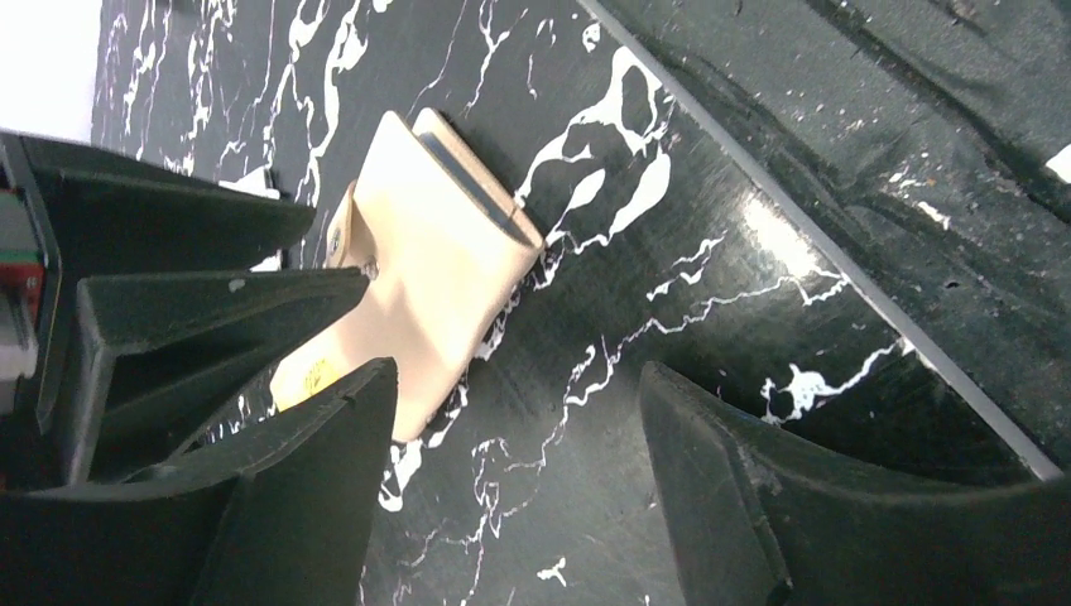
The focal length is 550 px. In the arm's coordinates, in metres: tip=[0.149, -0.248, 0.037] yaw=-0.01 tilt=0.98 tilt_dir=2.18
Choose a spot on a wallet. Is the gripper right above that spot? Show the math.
Wallet: pixel (433, 230)
Spot straight below the gripper: (575, 356)
Gap right in the image: about -0.045 m
Gap up in the image: about 0.039 m
Image right, in the arm's axes = (cos(yaw), sin(yaw)) = (cos(-0.01), sin(-0.01)) = (1.000, -0.010)
Image up, in the arm's axes = (-sin(yaw), cos(yaw)) = (0.010, 1.000)
Move = gap right * image right + gap up * image up = -0.045 * (1.000, -0.010) + 0.039 * (0.010, 1.000) = (-0.045, 0.039) m
Goal = tip + move = (0.149, -0.248) + (-0.045, 0.039) = (0.104, -0.209) m
Distance to move = sqrt((-0.045)^2 + 0.039^2) = 0.060 m
Lined up (within 0.02 m)? 0.060 >= 0.02, so no
